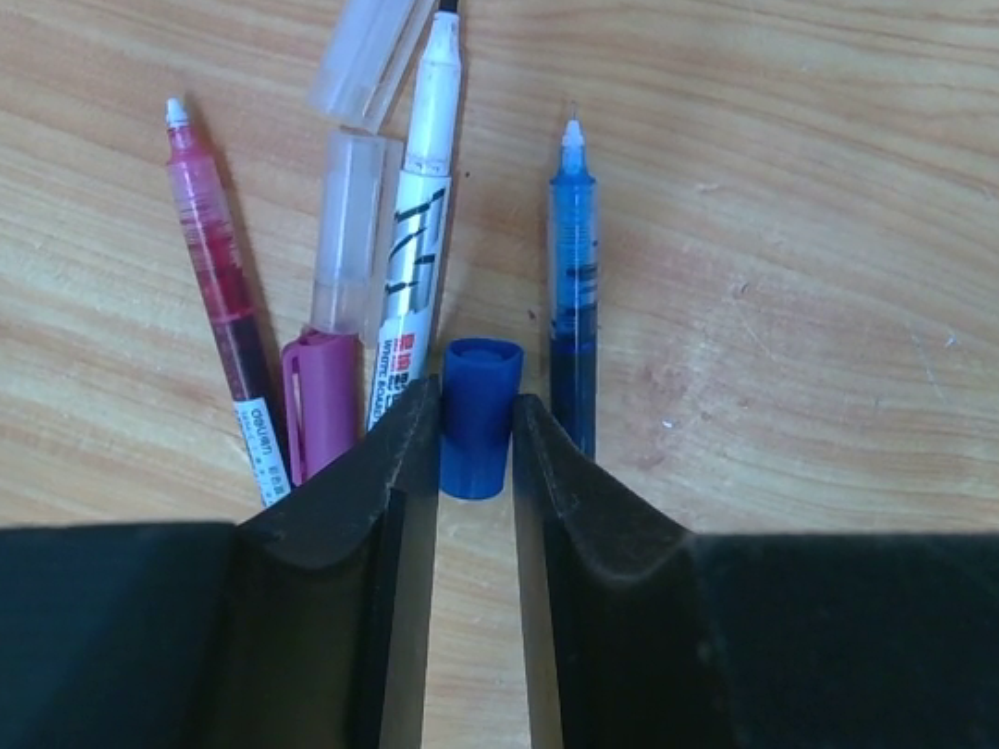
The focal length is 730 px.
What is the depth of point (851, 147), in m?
0.138
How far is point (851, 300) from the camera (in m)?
0.146
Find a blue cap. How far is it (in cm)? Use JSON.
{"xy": [481, 368], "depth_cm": 13.9}
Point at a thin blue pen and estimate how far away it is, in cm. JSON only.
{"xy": [572, 211], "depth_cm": 13.8}
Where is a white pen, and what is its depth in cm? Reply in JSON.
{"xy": [424, 180], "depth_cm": 13.8}
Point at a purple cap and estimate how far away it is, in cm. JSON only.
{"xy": [322, 359], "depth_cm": 14.8}
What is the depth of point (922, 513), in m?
0.157
